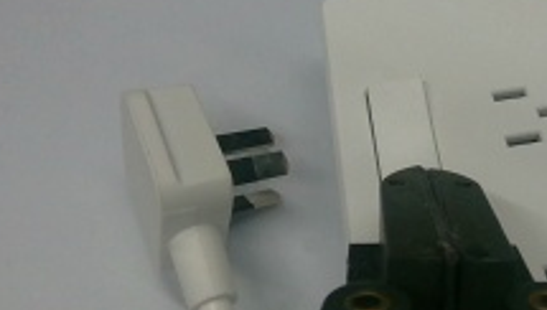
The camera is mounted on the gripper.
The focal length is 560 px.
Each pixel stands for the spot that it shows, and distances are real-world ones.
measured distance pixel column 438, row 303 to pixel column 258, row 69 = 0.118m.
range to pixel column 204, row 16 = 0.195m.
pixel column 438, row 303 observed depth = 0.072m.
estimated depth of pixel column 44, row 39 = 0.205m.
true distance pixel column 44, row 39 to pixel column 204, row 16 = 0.055m.
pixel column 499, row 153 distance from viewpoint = 0.115m.
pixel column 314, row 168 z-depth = 0.154m.
